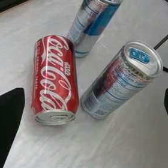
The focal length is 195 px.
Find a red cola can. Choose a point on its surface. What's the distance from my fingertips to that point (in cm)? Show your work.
Where the fingertips would meet: at (93, 95), depth: about 11.0 cm
Red cola can: at (54, 79), depth: about 24.8 cm
Ahead = object depth - fingertip depth = 24.8 - 11.0 = 13.8 cm
Right of the fingertips: about -3.6 cm
Down from the fingertips: about 0.3 cm
Distance = sqrt(ahead^2 + right^2 + down^2) = sqrt(13.8^2 + (-3.6)^2 + 0.3^2) = 14.3 cm
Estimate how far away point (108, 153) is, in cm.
28.6
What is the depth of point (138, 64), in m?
0.22
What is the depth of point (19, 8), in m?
0.39
